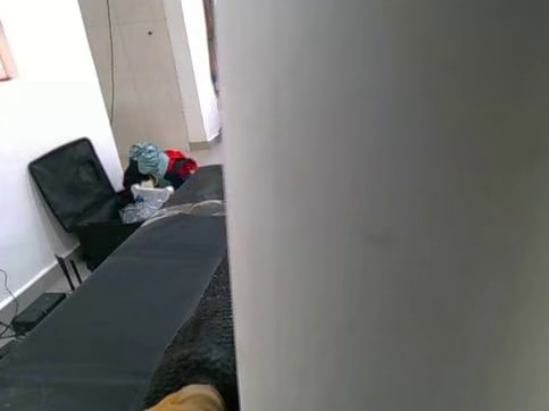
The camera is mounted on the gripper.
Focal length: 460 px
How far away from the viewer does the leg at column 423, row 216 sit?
1.9 in.
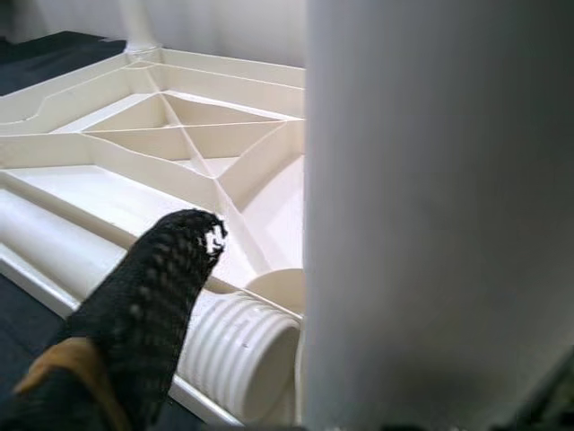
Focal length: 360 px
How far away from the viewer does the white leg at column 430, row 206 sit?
1.8 in.
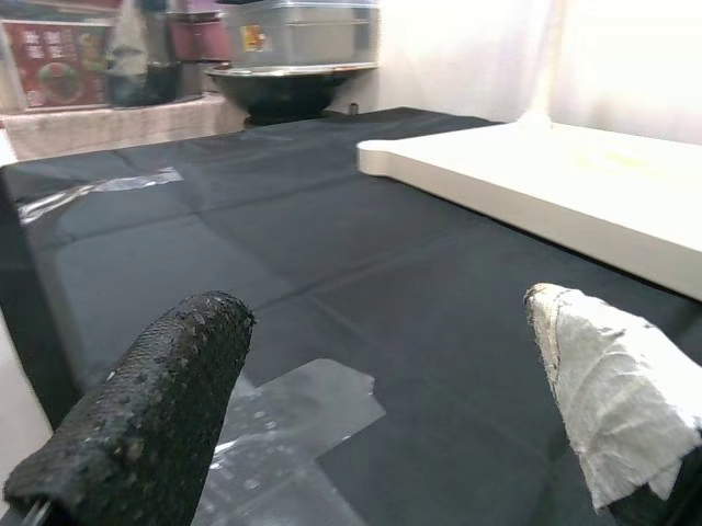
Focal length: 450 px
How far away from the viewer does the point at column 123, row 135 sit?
42.5 in.
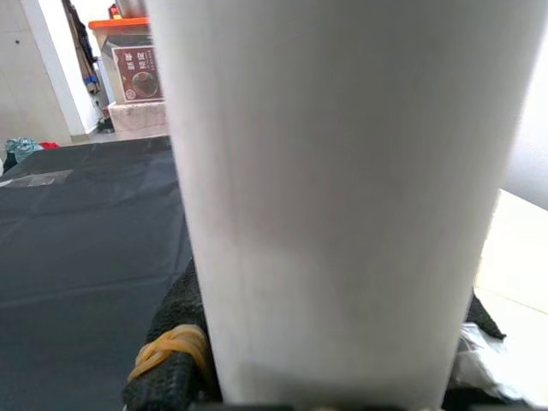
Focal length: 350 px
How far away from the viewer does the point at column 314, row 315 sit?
2.2 in.
